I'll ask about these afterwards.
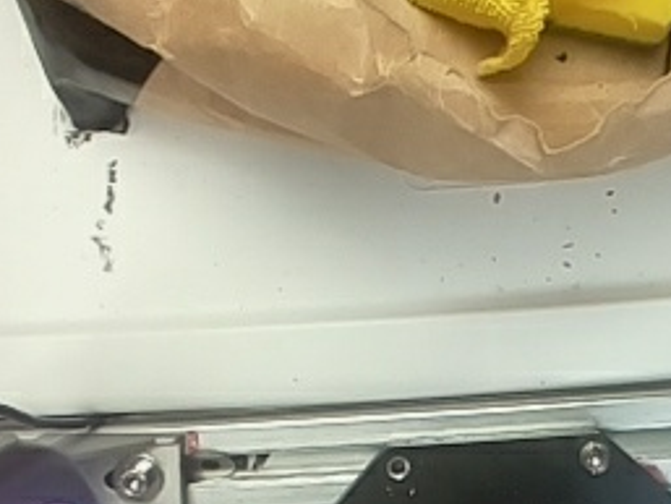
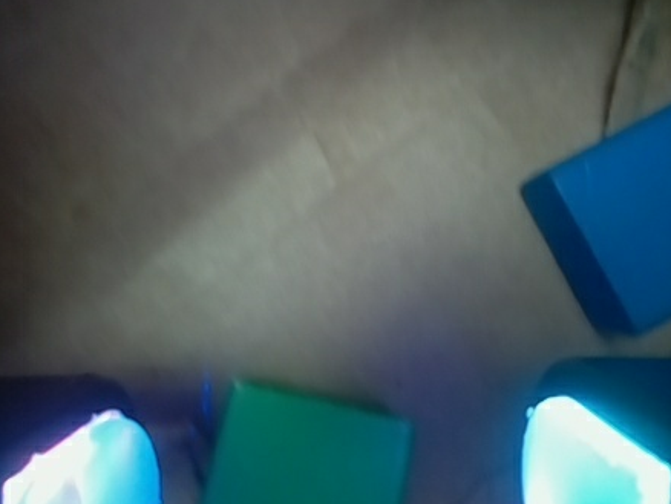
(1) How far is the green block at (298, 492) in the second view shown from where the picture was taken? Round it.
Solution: 8 centimeters.
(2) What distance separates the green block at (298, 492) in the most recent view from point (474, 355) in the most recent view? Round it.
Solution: 4 centimeters.
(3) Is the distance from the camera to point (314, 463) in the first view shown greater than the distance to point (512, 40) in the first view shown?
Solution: Yes.
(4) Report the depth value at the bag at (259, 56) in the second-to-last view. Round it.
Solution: 17 centimeters.
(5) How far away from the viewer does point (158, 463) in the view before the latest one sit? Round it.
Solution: 28 centimeters.
